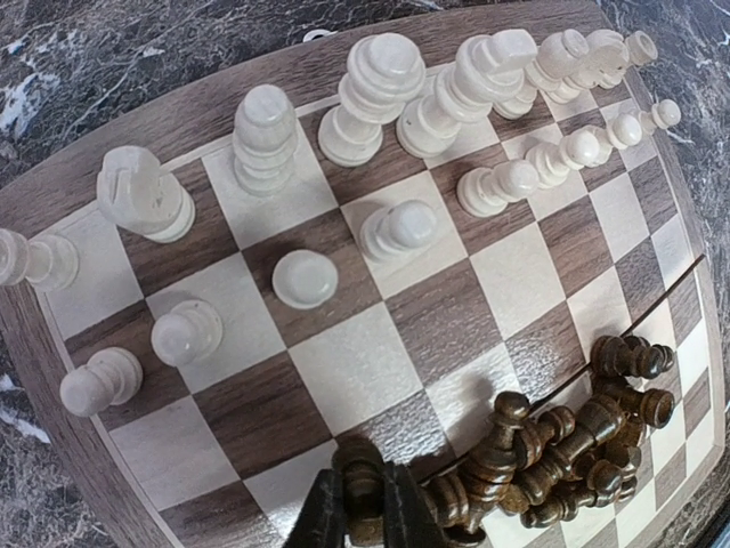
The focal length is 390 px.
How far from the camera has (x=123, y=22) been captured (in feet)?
0.39

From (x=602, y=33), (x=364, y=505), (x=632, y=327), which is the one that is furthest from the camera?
(x=632, y=327)

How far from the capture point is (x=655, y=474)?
0.457 ft

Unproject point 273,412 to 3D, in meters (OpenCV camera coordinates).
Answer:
(-0.023, 0.039, 0.104)

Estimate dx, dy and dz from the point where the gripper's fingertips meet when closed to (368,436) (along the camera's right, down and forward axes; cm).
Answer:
(0.2, -0.6, 1.7)

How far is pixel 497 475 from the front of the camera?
100 mm

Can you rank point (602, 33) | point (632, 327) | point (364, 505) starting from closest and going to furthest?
point (364, 505) < point (602, 33) < point (632, 327)

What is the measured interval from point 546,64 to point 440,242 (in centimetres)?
6.4

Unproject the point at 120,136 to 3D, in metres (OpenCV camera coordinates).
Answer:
(-0.070, -0.041, 0.097)

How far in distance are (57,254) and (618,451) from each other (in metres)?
0.20

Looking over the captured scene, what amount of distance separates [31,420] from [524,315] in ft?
0.61

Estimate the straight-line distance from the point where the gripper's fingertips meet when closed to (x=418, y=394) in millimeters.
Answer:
32

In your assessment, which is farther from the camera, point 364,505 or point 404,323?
point 404,323

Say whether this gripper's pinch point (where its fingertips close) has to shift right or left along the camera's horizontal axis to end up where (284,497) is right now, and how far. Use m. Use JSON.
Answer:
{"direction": "left", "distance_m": 0.024}

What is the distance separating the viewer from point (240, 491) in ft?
0.33

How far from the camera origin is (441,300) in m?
0.12

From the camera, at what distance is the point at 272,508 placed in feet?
0.34

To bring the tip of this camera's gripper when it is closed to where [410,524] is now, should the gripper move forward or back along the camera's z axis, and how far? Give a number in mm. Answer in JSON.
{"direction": "back", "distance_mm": 30}

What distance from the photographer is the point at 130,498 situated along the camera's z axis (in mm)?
93

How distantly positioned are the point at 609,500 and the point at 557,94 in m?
0.16

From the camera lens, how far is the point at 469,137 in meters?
0.12

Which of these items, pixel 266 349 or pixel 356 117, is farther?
pixel 266 349

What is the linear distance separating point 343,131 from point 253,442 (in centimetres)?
8.9

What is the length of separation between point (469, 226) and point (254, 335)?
72 millimetres

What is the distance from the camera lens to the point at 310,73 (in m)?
0.11

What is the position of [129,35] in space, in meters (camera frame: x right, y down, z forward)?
(-0.091, -0.097, 0.120)

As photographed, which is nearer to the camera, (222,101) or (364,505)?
(364,505)
